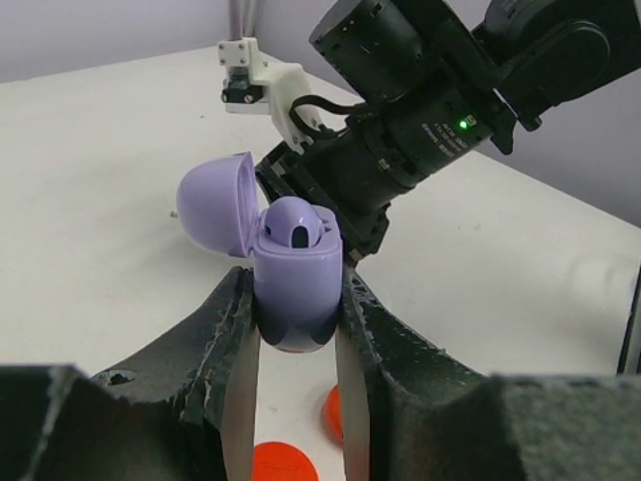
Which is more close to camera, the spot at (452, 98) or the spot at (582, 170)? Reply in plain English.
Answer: It looks like the spot at (452, 98) is nearer.
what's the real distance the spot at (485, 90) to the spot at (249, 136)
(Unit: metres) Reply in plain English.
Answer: About 0.398 m, straight-line.
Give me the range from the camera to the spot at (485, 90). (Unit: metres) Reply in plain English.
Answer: The depth is 0.282 m.
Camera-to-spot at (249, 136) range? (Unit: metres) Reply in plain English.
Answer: The spot at (249, 136) sits about 0.636 m away.
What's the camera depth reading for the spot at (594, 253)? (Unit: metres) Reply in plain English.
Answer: I'd say 0.606 m.
